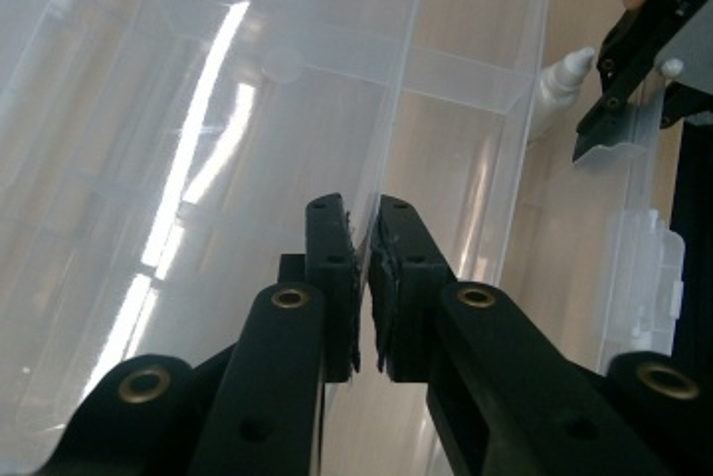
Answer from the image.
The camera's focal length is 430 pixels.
The distance between the camera and the bottle at (561, 76) comes out to 25.1 centimetres.
Width-wise, the bottle at (561, 76) comes in at 2.3 centimetres.
